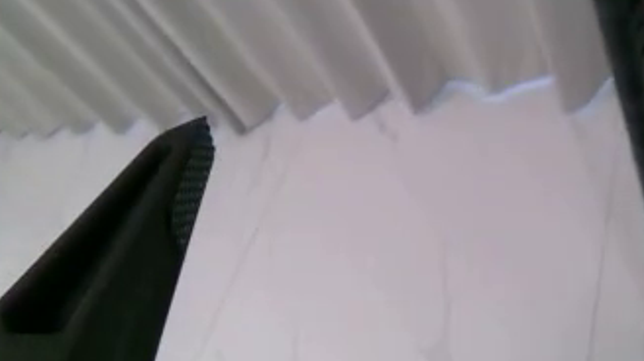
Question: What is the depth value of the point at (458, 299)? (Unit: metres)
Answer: 1.16m

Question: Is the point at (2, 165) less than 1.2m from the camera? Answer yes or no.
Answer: no

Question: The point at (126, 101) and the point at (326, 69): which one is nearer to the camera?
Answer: the point at (326, 69)

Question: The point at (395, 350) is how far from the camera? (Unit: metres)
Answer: 1.16m

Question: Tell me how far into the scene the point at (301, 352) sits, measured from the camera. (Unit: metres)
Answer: 1.27m

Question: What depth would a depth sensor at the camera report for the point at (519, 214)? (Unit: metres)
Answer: 1.20m

